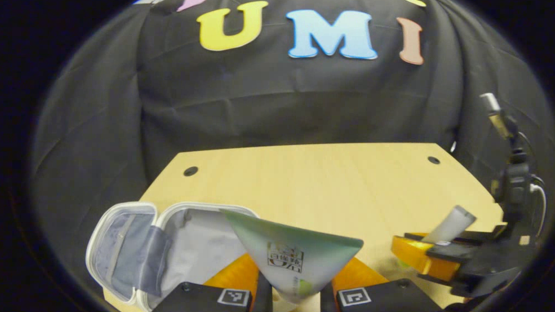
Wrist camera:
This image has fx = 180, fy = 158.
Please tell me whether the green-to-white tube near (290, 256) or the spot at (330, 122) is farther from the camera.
spot at (330, 122)

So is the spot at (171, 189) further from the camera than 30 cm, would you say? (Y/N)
Y

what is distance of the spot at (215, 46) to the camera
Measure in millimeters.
706

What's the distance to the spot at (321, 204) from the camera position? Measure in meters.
0.403

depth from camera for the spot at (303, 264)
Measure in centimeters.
6.7

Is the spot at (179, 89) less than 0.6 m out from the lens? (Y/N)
N

